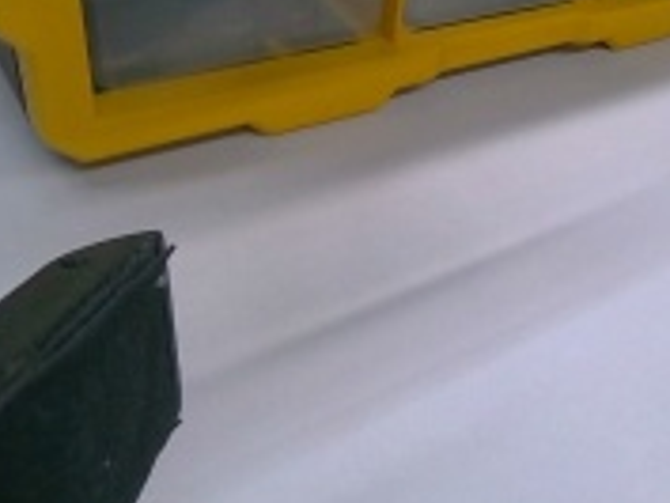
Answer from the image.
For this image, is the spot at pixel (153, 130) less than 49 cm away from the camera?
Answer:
Yes.
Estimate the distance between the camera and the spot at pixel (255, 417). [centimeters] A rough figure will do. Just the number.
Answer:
23
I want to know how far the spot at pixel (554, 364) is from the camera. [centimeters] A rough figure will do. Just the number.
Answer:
24
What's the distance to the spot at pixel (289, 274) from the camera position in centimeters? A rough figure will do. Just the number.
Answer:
26
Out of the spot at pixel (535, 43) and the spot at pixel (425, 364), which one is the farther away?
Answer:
spot at pixel (535, 43)
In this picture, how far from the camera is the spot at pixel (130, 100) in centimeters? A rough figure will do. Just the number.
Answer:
28
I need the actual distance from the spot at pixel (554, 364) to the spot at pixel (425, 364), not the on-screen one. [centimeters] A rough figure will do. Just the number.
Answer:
4
